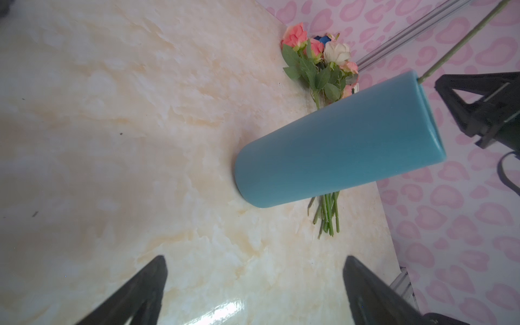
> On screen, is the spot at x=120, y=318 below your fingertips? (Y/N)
Y
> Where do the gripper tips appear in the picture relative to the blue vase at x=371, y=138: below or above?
below
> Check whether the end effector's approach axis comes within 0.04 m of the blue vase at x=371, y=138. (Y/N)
N
